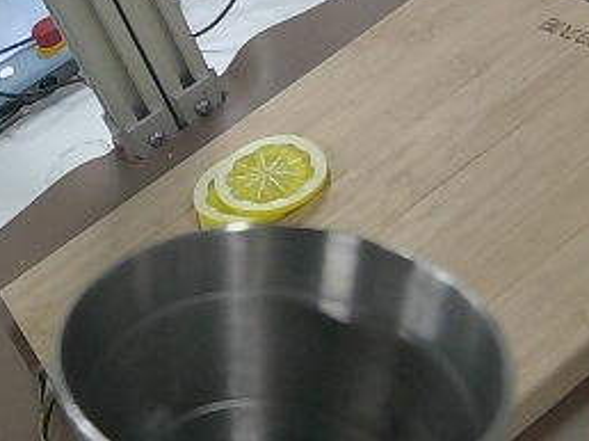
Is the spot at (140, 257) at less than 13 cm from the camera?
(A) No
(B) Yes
A
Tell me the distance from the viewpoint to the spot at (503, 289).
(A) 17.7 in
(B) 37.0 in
A
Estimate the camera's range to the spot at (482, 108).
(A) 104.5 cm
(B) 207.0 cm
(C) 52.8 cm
C
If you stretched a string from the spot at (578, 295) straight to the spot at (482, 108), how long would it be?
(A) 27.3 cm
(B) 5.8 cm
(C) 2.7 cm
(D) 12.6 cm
D
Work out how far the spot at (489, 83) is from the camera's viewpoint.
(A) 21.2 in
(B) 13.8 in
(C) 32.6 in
A
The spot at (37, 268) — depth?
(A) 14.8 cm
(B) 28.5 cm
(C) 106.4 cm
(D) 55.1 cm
D
